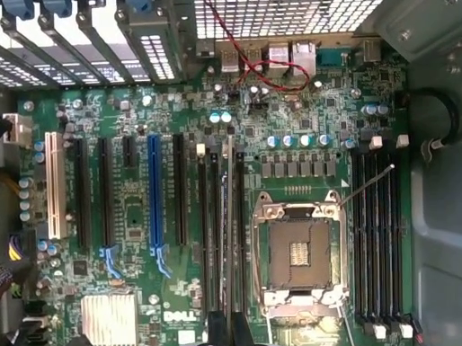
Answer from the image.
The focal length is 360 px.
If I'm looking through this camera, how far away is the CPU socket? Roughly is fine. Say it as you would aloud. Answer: eleven inches
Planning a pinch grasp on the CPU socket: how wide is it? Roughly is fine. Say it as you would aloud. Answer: three inches
